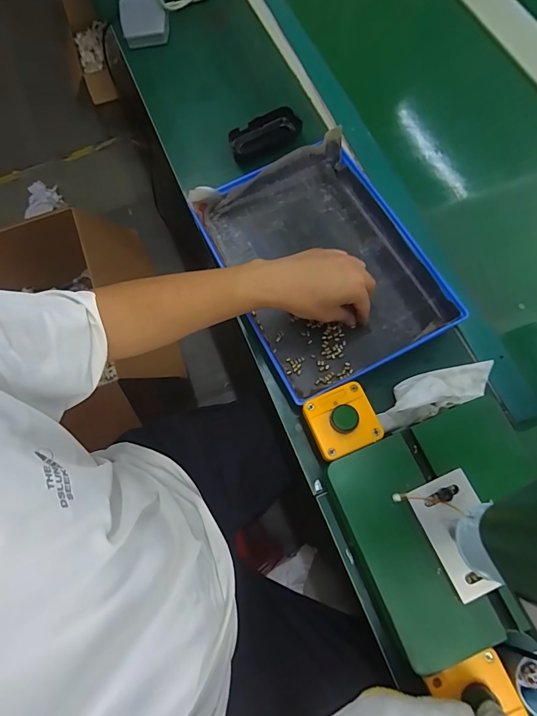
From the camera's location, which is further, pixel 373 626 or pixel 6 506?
pixel 373 626

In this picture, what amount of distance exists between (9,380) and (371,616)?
1.326ft

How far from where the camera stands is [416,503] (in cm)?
37.0

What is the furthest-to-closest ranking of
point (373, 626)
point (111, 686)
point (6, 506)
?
point (373, 626) → point (111, 686) → point (6, 506)

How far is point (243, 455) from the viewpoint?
0.60 m

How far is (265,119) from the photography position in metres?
0.61

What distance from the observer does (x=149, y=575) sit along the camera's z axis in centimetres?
33.8

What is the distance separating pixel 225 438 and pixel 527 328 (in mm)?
455

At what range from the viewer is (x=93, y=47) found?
4.990 ft

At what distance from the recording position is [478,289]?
21.28 inches

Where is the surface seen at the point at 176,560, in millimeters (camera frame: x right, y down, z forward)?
(-91, 199, 385)

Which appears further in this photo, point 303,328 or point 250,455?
point 250,455

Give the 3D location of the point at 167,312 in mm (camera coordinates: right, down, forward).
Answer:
(-107, -48, 416)

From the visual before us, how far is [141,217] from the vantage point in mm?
1538

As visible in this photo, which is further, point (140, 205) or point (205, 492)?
point (140, 205)

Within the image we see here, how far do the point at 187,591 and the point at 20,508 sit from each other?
0.22 m

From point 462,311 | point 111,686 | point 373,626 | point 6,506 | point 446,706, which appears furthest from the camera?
point 462,311

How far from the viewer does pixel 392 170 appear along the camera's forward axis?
0.59m

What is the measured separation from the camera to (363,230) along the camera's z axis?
550 mm

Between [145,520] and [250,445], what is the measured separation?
24.1 centimetres

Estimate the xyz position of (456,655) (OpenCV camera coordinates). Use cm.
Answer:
(16.2, 25.7, 33.7)

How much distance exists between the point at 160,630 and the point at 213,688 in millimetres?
209

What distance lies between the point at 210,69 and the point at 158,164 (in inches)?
33.26
